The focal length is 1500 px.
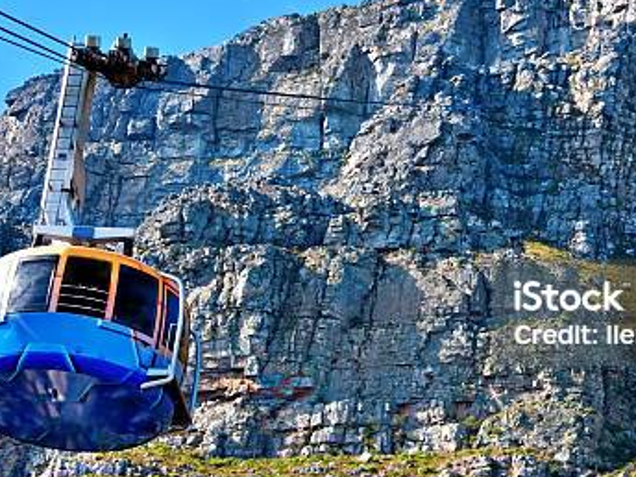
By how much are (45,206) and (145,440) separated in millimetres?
5548

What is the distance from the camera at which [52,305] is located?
1188 inches

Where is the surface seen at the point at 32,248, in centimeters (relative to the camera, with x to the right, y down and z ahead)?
(-599, 21, 3190)

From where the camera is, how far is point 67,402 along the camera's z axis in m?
30.3

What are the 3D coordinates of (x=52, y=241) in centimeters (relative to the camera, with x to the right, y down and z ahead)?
(-571, 5, 3274)

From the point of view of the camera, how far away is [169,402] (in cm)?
3147

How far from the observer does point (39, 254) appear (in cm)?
3109

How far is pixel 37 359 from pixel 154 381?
2.36m

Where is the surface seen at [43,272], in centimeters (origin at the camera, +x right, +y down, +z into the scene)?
(-553, 68, 3069)

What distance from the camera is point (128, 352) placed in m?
30.2

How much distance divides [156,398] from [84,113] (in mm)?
6473

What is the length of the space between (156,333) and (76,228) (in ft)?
10.5

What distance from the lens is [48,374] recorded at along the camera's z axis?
97.4 feet

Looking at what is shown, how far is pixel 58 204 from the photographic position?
33.3 m

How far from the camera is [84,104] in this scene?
3279 cm

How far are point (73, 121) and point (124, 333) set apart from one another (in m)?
5.65

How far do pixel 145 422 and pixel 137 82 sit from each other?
25.4 ft

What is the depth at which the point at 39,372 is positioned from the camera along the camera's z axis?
2970cm
